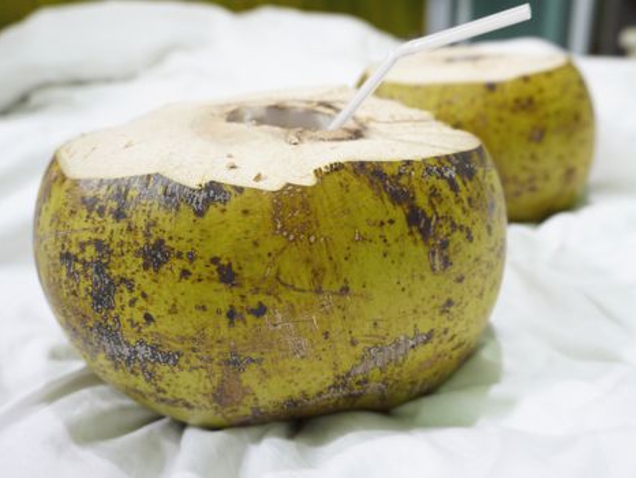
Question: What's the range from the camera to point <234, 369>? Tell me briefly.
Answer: The distance from the camera to point <234, 369> is 33 centimeters.

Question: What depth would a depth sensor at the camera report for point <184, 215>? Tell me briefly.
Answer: Point <184, 215> has a depth from the camera of 32 centimeters.

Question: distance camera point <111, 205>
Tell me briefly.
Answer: The distance from the camera to point <111, 205> is 33 centimeters.

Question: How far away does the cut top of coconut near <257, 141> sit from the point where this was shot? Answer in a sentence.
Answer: The picture puts the cut top of coconut near <257, 141> at a depth of 35 centimeters.

